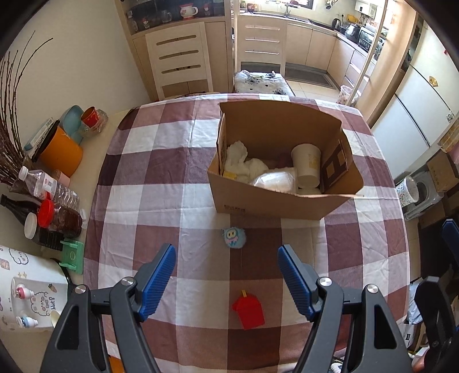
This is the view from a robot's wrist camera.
### Teleop here, how wide is the fluffy blue pom-pom at (235,237) so I can set the jaws in cm?
4.3

### What's the depth of the beige paper cup at (306,150) in this frame in cm?
34.9

